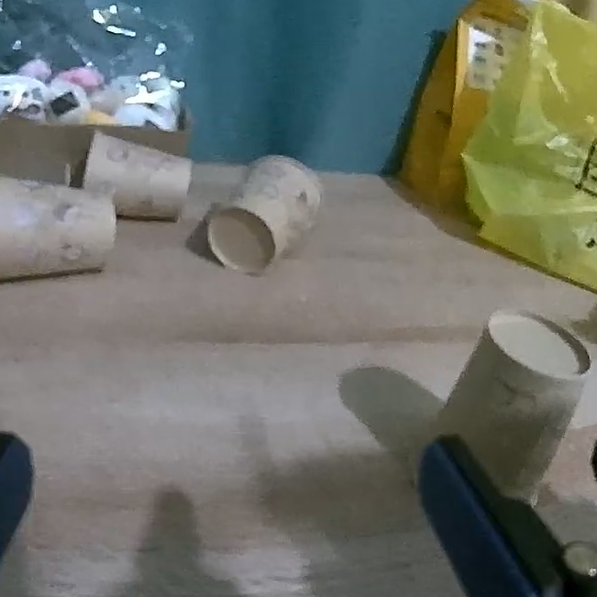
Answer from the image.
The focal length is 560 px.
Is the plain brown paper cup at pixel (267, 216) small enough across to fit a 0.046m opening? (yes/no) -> no
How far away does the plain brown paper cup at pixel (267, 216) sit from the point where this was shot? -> Estimated at 0.384m.
